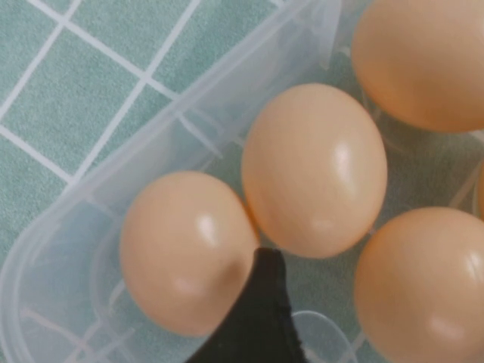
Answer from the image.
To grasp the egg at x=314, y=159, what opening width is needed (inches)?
Maybe 1.7 in.
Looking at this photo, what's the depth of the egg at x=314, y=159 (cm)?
Around 12.8 cm.
